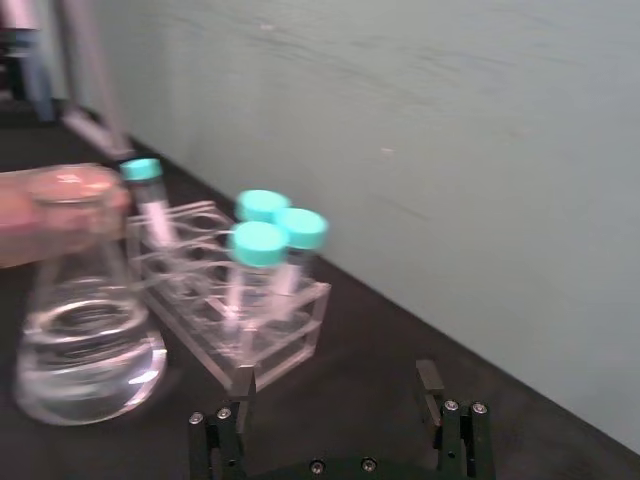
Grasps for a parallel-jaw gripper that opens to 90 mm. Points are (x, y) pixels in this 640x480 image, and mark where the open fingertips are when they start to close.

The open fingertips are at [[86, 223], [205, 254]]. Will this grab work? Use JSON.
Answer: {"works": false, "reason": "finger_hits_object"}

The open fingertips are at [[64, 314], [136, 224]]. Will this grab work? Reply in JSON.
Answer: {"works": false, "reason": "slips"}

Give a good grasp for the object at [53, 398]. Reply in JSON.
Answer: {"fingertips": [[11, 249], [144, 227]]}

